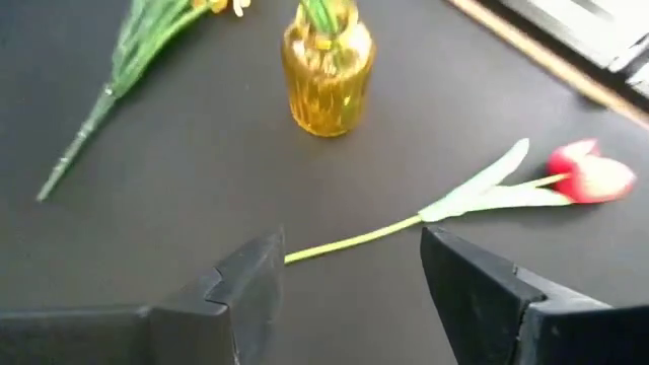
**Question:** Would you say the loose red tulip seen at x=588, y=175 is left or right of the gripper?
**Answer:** right

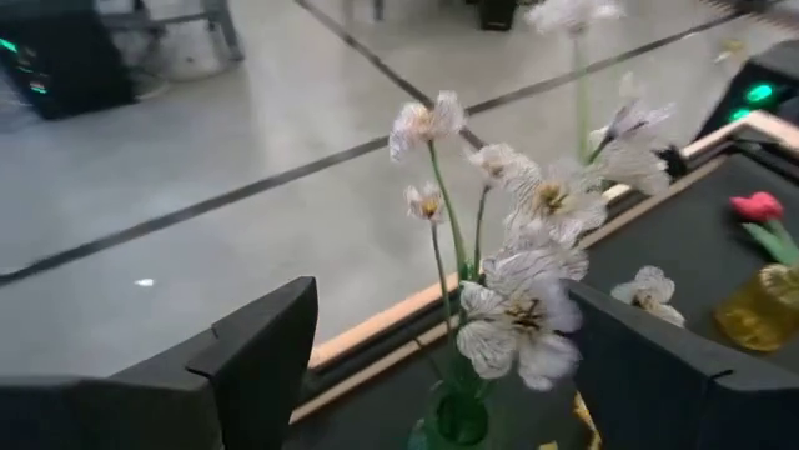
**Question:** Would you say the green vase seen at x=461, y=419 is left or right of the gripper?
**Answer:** right

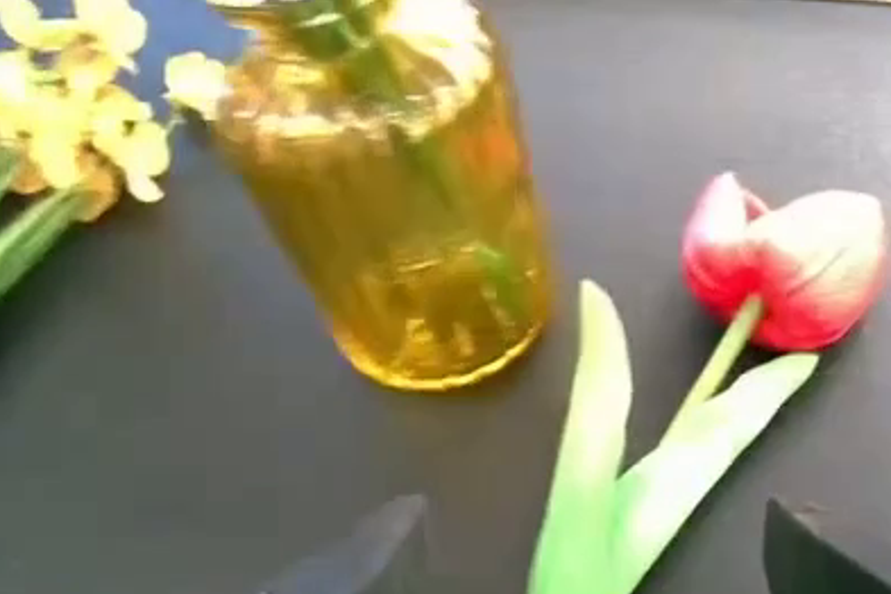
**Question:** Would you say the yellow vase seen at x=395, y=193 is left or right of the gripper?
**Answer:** left

